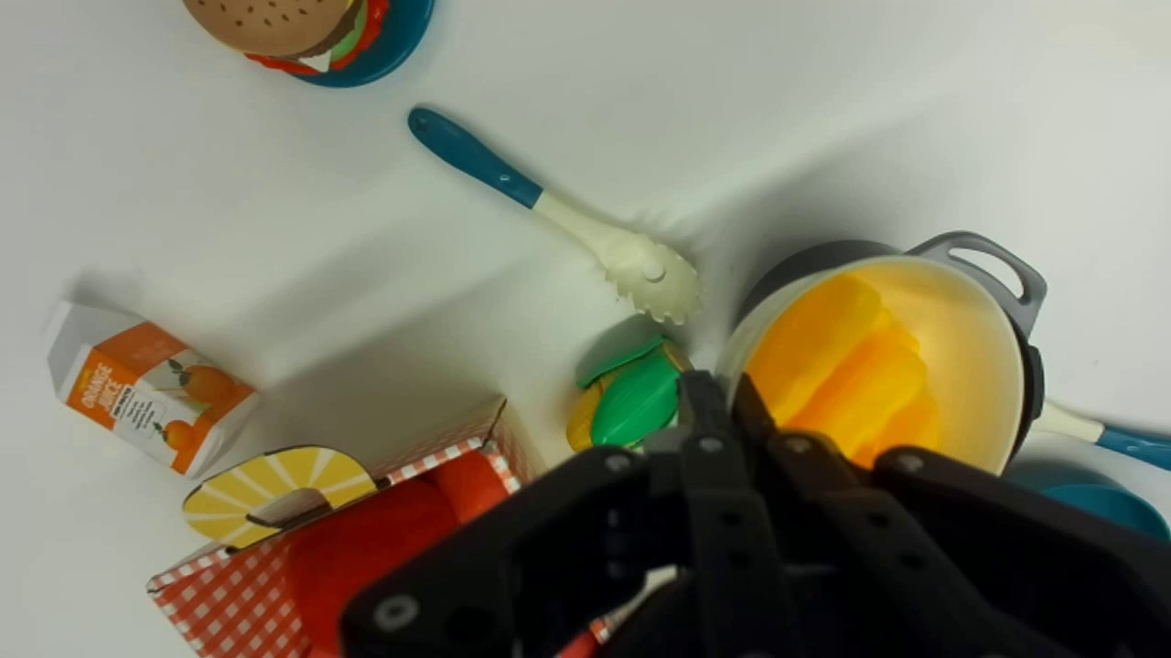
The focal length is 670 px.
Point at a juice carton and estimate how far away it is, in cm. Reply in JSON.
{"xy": [135, 380], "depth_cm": 33.3}
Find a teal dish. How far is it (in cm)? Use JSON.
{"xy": [371, 67], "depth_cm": 30.9}
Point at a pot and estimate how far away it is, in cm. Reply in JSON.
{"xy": [970, 321], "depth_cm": 18.5}
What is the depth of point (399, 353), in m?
0.37
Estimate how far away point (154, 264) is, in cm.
35.7
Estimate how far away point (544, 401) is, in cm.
37.8
